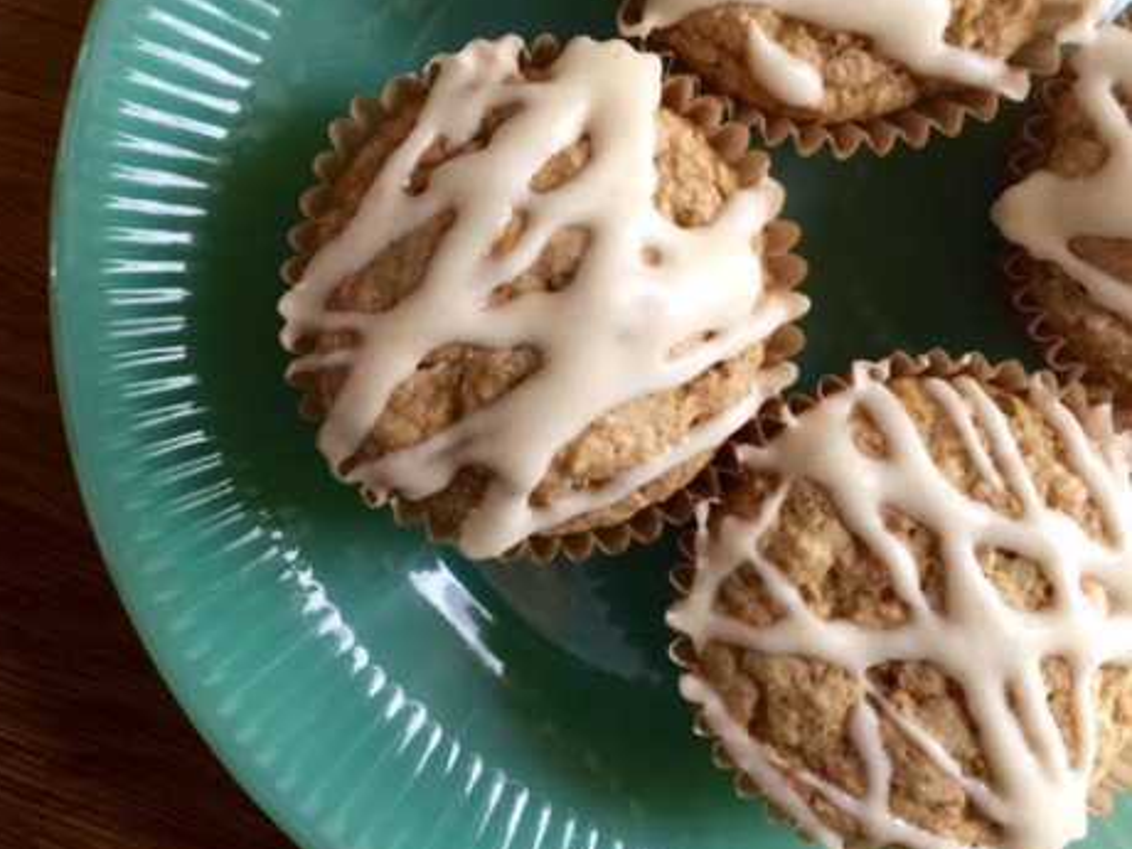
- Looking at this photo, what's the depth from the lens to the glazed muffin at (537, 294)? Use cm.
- 27.4 centimeters
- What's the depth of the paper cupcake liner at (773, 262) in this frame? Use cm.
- 29.6 centimeters
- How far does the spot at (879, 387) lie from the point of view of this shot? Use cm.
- 29.0 centimeters
